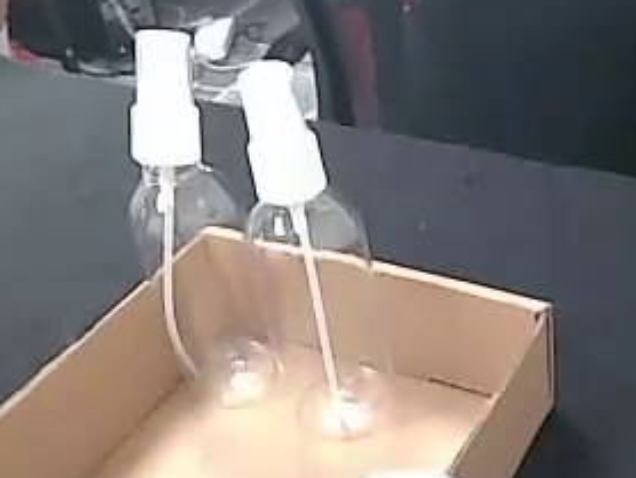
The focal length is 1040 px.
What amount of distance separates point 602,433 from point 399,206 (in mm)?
166

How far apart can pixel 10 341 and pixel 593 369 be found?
0.25m

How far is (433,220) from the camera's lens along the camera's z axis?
46.7 centimetres

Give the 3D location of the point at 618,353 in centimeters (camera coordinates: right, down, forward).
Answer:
(11.3, 4.3, 37.9)

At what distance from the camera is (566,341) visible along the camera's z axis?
1.279ft

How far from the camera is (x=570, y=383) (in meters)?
0.37

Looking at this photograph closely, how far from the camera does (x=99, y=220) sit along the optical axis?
1.696ft

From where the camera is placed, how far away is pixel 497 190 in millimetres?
474

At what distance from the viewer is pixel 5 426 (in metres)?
0.37

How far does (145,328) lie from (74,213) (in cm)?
13.4

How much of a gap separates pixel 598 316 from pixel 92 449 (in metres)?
0.20

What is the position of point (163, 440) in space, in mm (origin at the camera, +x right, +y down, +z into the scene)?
(-59, 77, 401)

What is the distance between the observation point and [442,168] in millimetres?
496

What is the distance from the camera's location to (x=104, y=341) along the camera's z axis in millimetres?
398

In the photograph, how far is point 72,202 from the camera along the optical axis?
534mm

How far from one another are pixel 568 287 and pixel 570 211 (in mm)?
50

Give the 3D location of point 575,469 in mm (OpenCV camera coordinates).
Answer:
(88, 79, 342)

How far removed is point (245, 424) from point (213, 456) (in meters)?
0.02
